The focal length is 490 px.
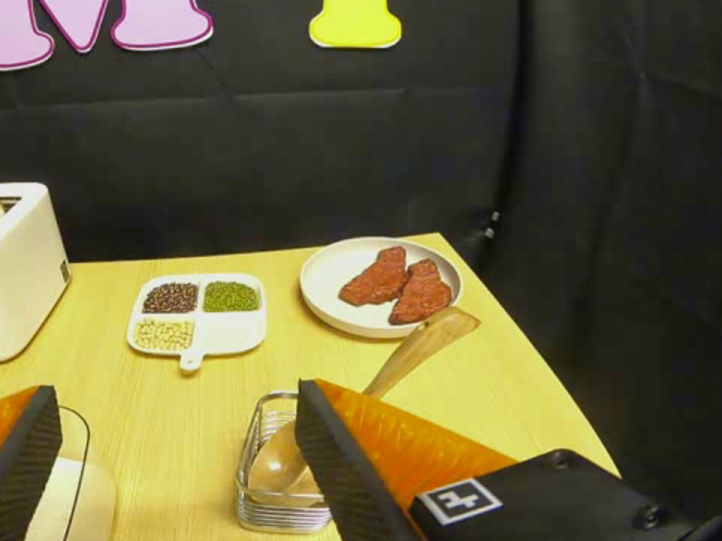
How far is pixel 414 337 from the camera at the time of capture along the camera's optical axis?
0.932 feet

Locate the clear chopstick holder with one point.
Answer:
[272, 507]

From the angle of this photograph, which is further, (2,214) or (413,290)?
(413,290)

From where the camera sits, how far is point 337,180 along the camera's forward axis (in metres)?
0.812

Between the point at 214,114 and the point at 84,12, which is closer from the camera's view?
the point at 84,12

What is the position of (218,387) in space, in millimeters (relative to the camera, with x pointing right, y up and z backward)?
(-131, -136, -453)

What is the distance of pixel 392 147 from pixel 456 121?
0.485 feet

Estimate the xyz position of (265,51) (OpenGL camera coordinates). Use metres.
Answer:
(-0.126, 0.370, -0.640)

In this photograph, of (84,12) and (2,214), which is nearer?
(2,214)

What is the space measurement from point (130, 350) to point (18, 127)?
1.394 feet

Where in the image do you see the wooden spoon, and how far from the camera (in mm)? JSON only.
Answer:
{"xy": [416, 345], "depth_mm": 280}

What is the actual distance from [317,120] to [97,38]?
37.5 centimetres

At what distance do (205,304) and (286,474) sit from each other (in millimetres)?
313

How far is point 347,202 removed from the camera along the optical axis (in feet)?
2.774

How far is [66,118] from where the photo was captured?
56.6 cm

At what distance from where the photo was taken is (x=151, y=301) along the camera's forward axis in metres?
0.544

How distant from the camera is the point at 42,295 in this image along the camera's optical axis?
19.34 inches

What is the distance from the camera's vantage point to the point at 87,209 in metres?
0.657

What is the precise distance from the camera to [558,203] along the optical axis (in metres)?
0.891
